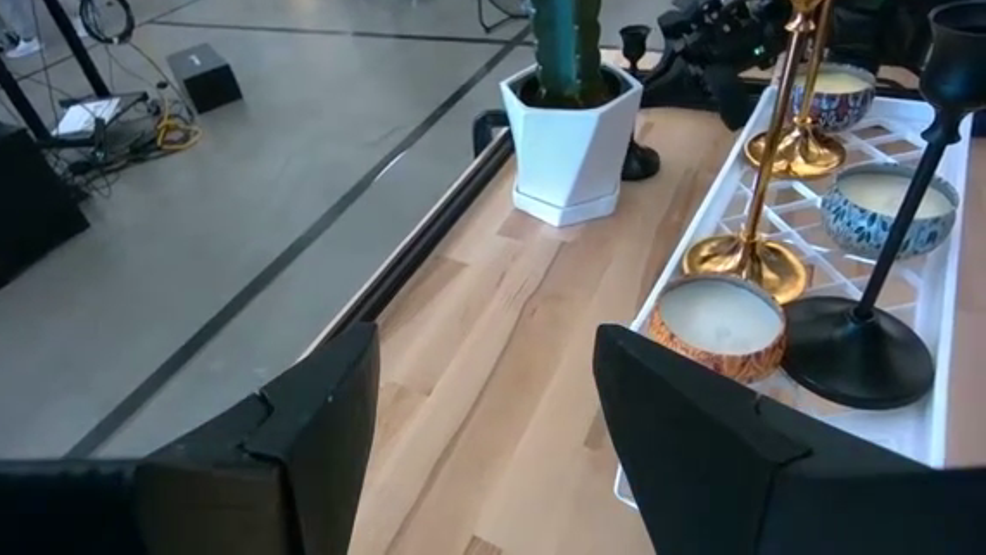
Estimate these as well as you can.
would the blue-patterned cup at pixel (x=838, y=108) be more than 9 cm across
Write 1 for yes and 0 for no.
0
Tell me: the blue-patterned cup at pixel (x=838, y=108) or the brass candle stick holder at pixel (x=750, y=258), which is nearer the camera?
the brass candle stick holder
